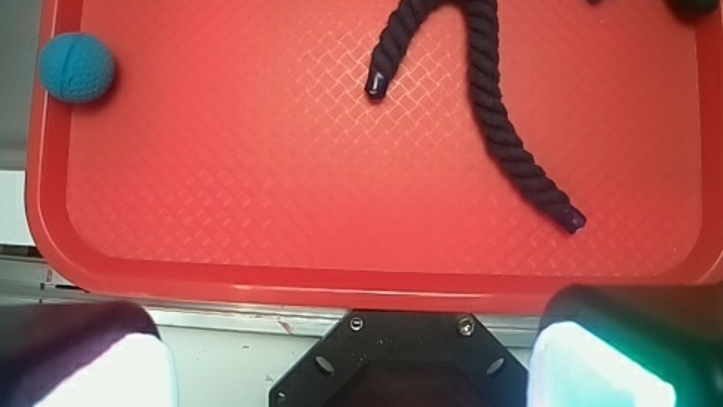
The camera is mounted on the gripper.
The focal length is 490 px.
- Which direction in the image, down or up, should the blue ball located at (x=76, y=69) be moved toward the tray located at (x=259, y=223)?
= down
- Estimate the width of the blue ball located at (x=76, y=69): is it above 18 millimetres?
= Yep
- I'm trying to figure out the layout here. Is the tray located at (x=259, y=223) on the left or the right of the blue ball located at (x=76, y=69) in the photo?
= right
